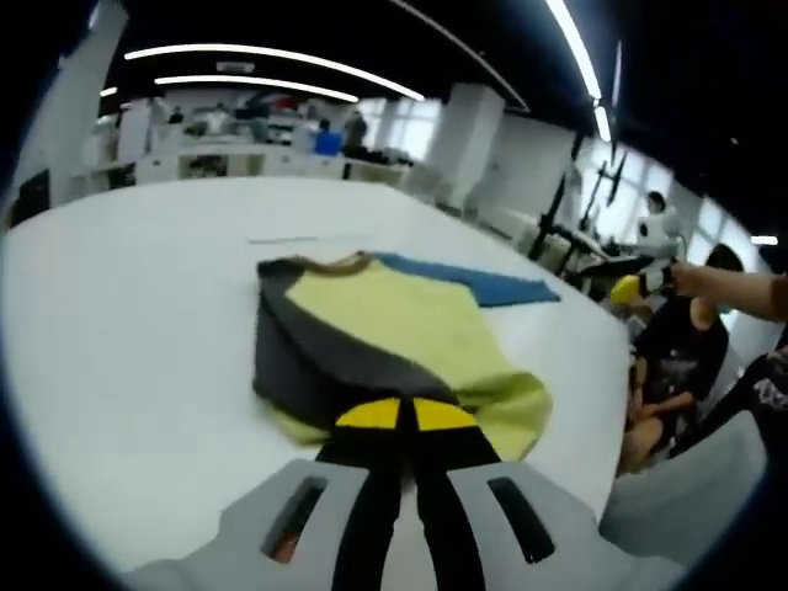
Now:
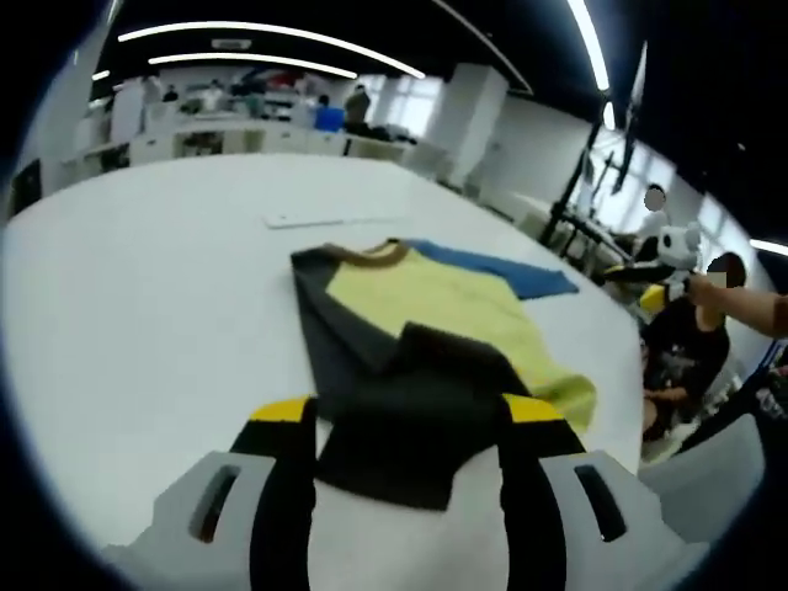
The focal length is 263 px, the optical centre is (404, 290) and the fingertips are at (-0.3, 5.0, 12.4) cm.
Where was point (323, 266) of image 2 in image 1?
[286, 274]
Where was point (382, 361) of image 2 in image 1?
[320, 356]
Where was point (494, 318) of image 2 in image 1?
[445, 321]
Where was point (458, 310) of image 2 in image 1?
[413, 315]
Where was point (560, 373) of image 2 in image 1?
[501, 372]
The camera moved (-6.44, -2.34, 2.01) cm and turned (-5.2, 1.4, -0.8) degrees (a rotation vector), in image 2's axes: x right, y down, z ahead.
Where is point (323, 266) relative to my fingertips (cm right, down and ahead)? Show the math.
Same point in image 1: (286, 274)
Lens distortion: too large to triangulate
Depth by eye ≈ 28.6 cm
Right of the camera ≈ -9.2 cm
Down from the camera ≈ -2.7 cm
From the fingertips = (right, down, depth) − fingertips = (-9.2, -2.7, 28.6) − (-0.3, 5.0, 12.4) = (-8.9, -7.7, 16.2) cm
If I closed now, would that point be between the fingertips? no
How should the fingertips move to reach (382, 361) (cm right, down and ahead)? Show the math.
Same point in image 1: (320, 356)
Lens distortion: too large to triangulate
Depth by eye ≈ 18.4 cm
Right of the camera = (x − centre x) × depth ÷ focal length = (382 − 404) × 18.4 ÷ 263 = -1.5 cm
Down from the camera = (y − centre y) × depth ÷ focal length = (361 − 290) × 18.4 ÷ 263 = 5.0 cm
From the fingertips = (right, down, depth) − fingertips = (-1.5, 5.0, 18.4) − (-0.3, 5.0, 12.4) = (-1.2, 0.0, 6.0) cm
If I closed now, would that point be between the fingertips? no
